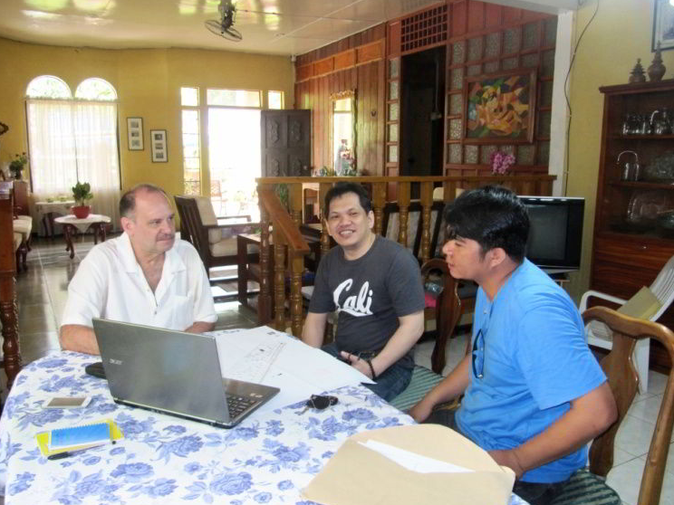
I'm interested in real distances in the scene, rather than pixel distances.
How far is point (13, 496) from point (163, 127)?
370 inches

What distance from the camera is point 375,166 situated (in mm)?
7928

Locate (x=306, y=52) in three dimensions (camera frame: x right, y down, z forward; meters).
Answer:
(-0.54, -3.58, 9.75)

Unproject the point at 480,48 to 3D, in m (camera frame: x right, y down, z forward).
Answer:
(1.56, -2.22, 5.92)

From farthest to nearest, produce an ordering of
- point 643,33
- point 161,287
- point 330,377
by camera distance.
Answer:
point 643,33
point 161,287
point 330,377

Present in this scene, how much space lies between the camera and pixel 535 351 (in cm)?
120

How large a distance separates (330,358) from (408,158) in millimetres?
6151

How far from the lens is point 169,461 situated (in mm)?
1054

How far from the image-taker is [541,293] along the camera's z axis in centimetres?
125

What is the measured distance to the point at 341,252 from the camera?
217 cm

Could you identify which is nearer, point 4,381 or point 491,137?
point 4,381

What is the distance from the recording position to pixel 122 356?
1234mm

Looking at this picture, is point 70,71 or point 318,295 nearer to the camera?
point 318,295

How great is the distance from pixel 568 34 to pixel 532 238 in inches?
70.5

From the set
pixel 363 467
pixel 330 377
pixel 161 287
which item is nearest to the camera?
pixel 363 467

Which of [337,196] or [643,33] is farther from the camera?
[643,33]

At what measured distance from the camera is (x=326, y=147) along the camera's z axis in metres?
9.22

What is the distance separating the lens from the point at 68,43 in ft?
29.7

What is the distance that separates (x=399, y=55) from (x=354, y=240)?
583 centimetres

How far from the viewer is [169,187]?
9754 mm

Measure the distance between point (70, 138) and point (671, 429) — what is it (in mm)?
10079

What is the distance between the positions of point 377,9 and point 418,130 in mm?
1626

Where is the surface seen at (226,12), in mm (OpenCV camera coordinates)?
(-1211, -2647, 5997)
